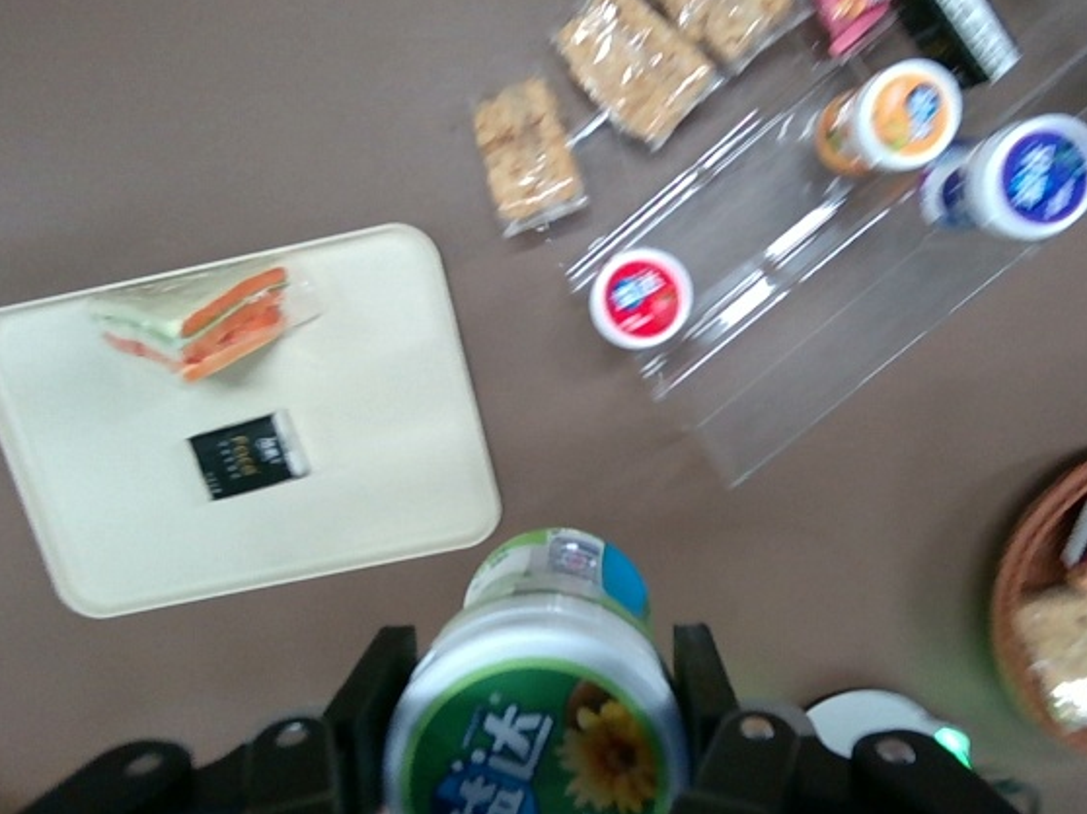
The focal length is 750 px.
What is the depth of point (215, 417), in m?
0.601
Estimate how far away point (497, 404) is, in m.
0.605
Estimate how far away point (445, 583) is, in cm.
63.6
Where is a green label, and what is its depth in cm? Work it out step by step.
Position in the image: (534, 762)
Opposite edges: (406, 761), (663, 761)
Apparent span = 663 - 406 = 257 px
Actual span ≈ 4.4 cm
Depth = focal length · actual span / apparent span = 750 · 4.4 / 257 = 12.8 cm
